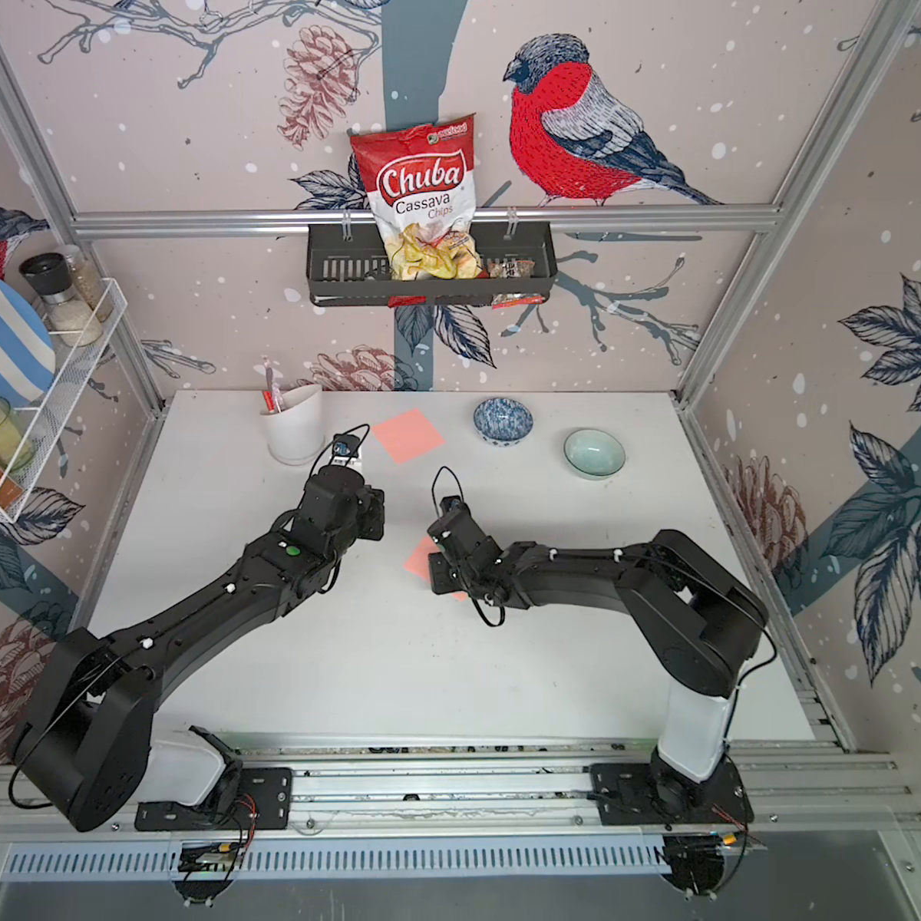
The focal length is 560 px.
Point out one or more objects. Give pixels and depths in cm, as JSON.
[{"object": "black lid spice jar", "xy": [75, 322], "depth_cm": 84.9}]
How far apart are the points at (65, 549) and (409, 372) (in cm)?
74.8
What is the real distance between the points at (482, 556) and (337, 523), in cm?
22.2
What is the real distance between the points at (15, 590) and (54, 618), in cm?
10.3
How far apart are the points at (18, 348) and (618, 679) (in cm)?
102.6
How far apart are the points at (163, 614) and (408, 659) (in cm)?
47.7
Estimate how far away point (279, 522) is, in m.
0.67
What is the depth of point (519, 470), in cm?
111.2
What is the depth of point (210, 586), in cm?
55.0
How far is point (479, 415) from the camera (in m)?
1.15
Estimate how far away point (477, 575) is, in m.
0.75
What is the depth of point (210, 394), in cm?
125.4
